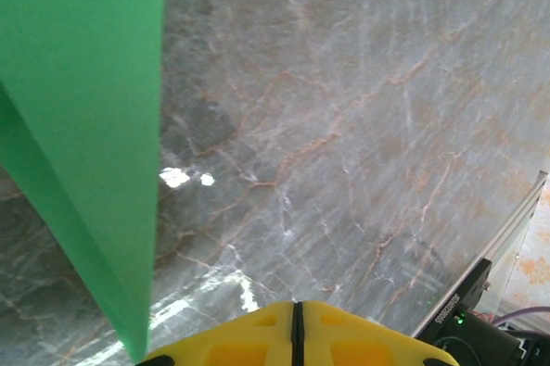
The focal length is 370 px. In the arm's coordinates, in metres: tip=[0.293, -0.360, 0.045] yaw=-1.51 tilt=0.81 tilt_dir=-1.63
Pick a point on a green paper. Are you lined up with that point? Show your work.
Green paper: pixel (81, 18)
Going straight down, the gripper lands at: (224, 260)
Offset right in the picture ≈ -0.021 m
Offset up in the picture ≈ 0.070 m
Picture right, in the arm's axes = (cos(yaw), sin(yaw)) = (cos(-1.51), sin(-1.51)) = (0.061, -0.998)
Picture up, in the arm's axes = (-sin(yaw), cos(yaw)) = (0.998, 0.061)
Move = offset right × picture right + offset up × picture up = -0.021 × (0.061, -0.998) + 0.070 × (0.998, 0.061) = (0.069, 0.025) m
Goal = tip + move = (0.293, -0.360) + (0.069, 0.025) = (0.362, -0.335) m
Length of the move = √(0.069² + 0.025²) = 0.073 m
Lined up (within 0.02 m)? 0.073 ≥ 0.02, so no
